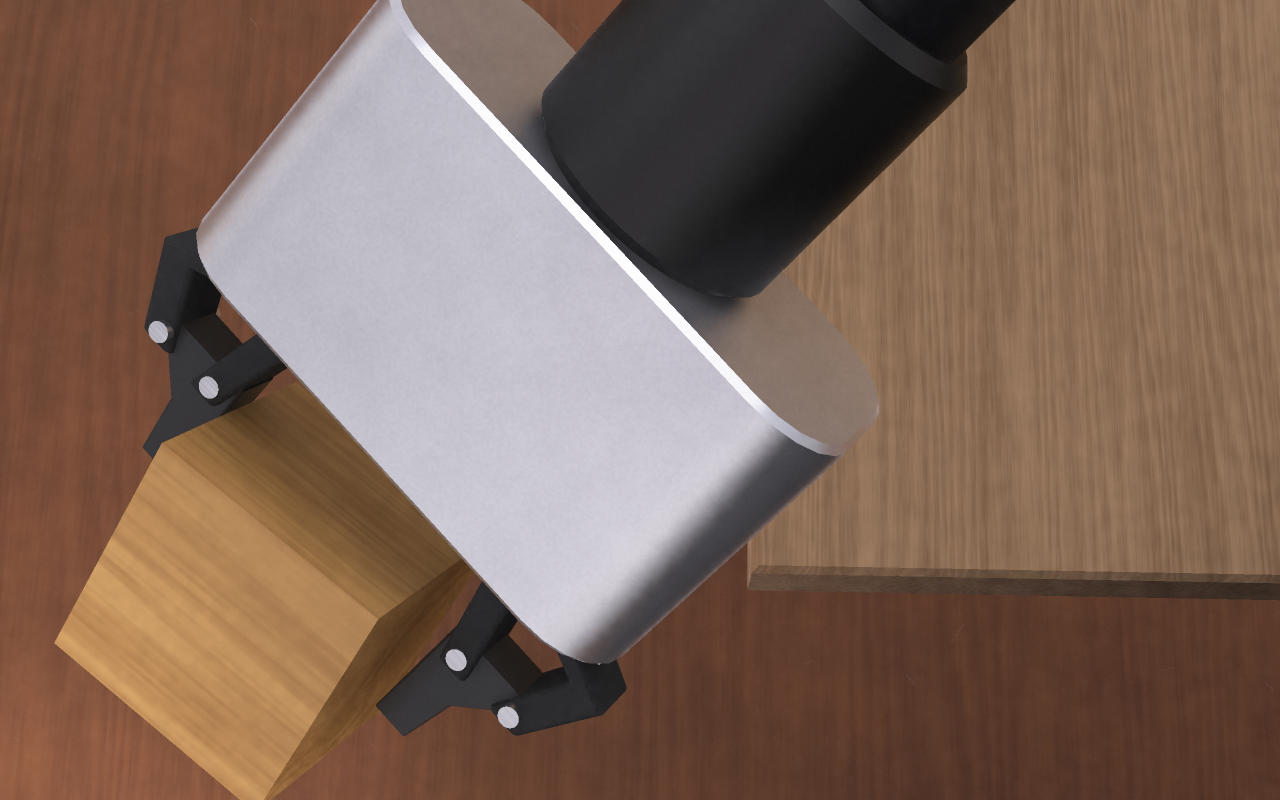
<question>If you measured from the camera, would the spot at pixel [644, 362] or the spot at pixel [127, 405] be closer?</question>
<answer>Looks like the spot at pixel [644, 362].</answer>
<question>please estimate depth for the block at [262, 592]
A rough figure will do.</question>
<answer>Looks like 354 millimeters.</answer>
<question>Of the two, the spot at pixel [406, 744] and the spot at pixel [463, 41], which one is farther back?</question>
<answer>The spot at pixel [406, 744].</answer>
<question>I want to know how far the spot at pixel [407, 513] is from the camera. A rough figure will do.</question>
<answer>The camera is 380 millimeters from the spot at pixel [407, 513].</answer>
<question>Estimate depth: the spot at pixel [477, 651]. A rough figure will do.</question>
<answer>Around 362 millimeters.</answer>
